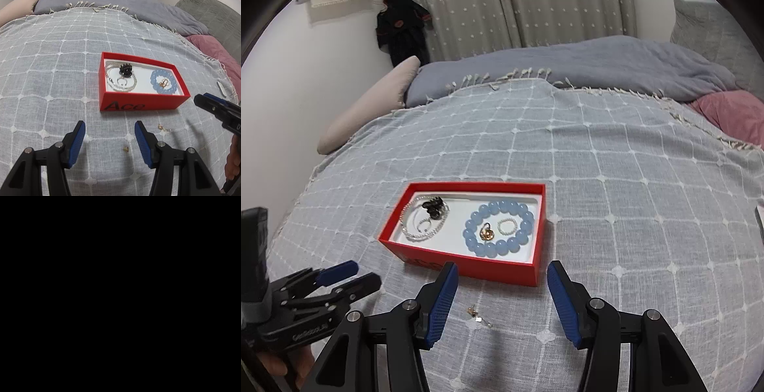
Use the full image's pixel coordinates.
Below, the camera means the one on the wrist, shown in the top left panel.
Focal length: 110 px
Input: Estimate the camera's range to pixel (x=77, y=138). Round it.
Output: roughly 9 centimetres
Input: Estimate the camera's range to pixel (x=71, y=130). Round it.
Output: roughly 16 centimetres
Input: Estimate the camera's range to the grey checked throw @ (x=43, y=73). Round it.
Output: roughly 19 centimetres
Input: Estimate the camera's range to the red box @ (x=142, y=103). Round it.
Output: roughly 18 centimetres
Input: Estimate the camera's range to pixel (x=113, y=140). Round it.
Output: roughly 17 centimetres
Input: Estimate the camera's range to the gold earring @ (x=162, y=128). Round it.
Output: roughly 20 centimetres
